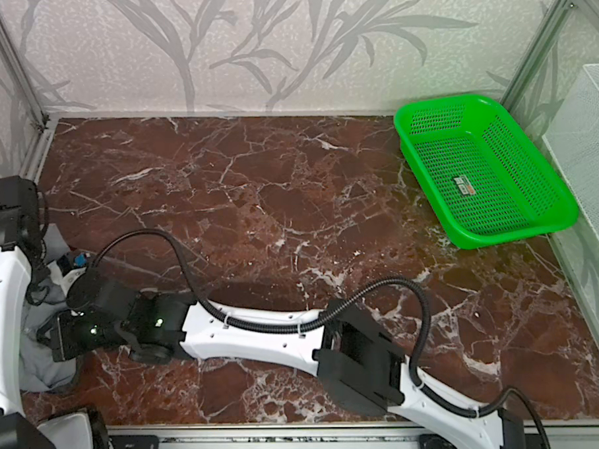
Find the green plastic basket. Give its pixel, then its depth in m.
(479, 179), 1.115 m
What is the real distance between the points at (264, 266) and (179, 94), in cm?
51.3
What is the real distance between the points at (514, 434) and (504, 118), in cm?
70.4
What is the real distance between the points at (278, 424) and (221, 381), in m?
0.117
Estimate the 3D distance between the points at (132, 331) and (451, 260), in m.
0.666
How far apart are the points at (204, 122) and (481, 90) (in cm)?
71.3
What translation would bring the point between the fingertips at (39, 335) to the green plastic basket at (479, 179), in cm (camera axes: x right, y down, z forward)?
85.6, -23.0, 35.7
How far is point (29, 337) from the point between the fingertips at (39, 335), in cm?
1.8
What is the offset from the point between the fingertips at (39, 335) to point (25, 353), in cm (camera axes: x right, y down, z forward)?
-1.4, 2.2, -1.6
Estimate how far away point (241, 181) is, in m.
1.122
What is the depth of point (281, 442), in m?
0.787
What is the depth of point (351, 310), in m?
0.537
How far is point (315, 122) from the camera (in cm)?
124.3
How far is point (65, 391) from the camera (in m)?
0.796
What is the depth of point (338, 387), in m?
0.530
